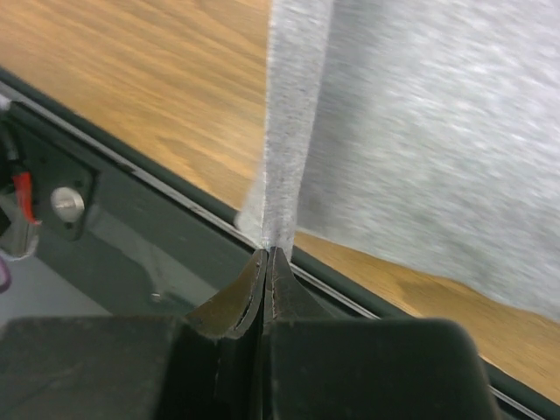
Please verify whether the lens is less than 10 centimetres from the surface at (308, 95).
No
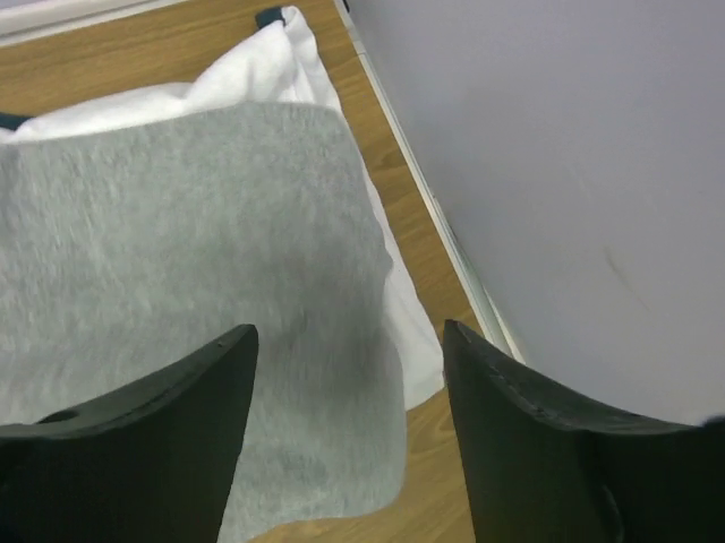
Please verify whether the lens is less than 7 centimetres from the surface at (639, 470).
Yes
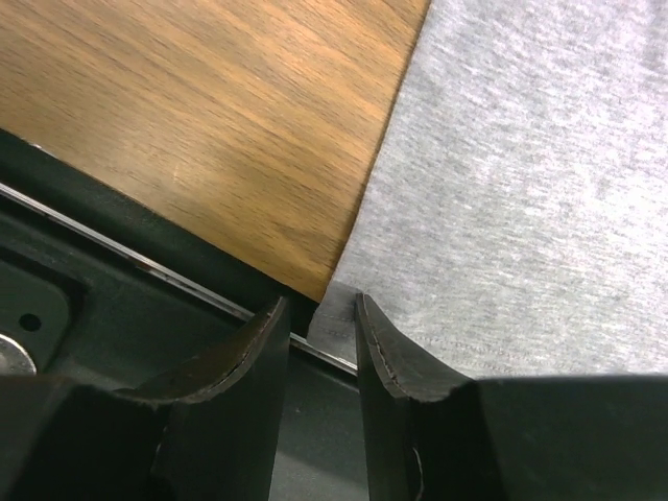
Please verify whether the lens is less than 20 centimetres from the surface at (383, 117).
Yes
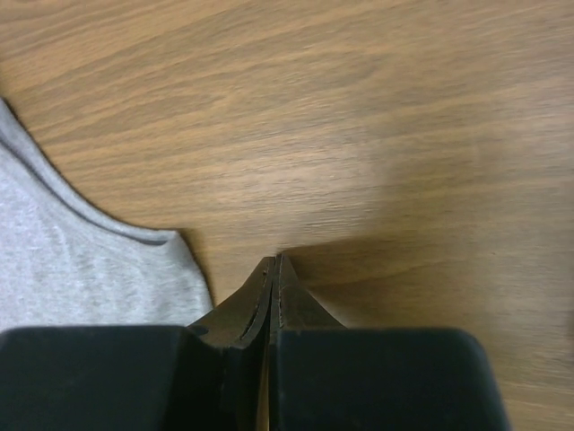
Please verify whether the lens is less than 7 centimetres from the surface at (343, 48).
No
